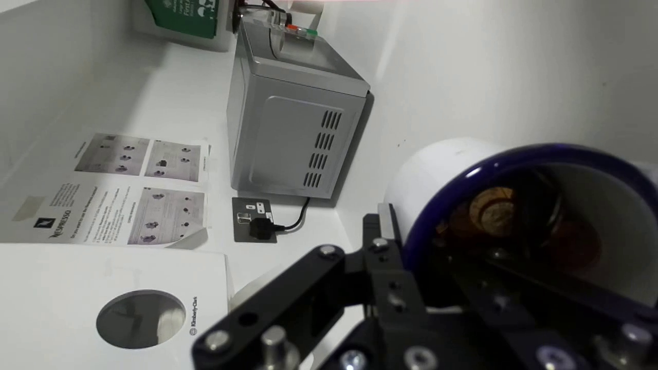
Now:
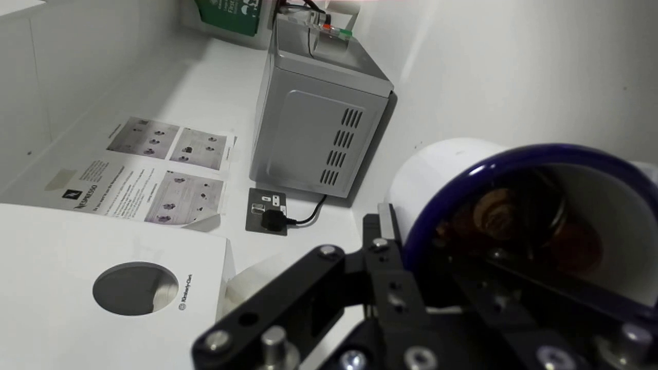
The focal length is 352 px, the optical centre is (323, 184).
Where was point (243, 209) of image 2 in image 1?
[229, 220]
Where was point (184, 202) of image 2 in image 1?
[167, 219]
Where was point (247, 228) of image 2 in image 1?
[235, 239]
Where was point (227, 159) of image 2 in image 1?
[204, 169]
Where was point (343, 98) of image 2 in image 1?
[321, 101]
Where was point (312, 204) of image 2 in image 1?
[297, 208]
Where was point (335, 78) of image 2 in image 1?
[313, 81]
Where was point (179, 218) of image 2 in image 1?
[164, 236]
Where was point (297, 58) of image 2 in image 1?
[273, 63]
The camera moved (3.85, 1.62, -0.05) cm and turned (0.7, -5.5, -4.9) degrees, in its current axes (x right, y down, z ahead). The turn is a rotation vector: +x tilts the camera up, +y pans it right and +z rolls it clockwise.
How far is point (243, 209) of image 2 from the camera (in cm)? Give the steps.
Same point in image 1: (229, 220)
Lens distortion: small
Without the rotation = (229, 220) rotated by (-0.7, 5.5, 4.9) degrees = (261, 217)
Disparity in x = 261 - 243 = 18 px
Pixels from centre = 261 - 323 = -62 px
Depth = (focal length · move right - pixels from centre · move ahead) / disparity = (352 · 3.85 - (-62) · (-0.05)) / 18 = (1355.2 - 3.1) / 18 = 1352.1 / 18 = 75.1 cm
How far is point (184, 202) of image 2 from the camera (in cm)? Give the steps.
Same point in image 1: (167, 219)
Lens distortion: small
Without the rotation = (167, 219) rotated by (-0.7, 5.5, 4.9) degrees = (203, 210)
Disparity in x = 203 - 184 = 19 px
Pixels from centre = 203 - 323 = -120 px
Depth = (focal length · move right - pixels from centre · move ahead) / disparity = (352 · 3.85 - (-120) · (-0.05)) / 19 = (1355.2 - 6) / 19 = 1349.2 / 19 = 71.0 cm
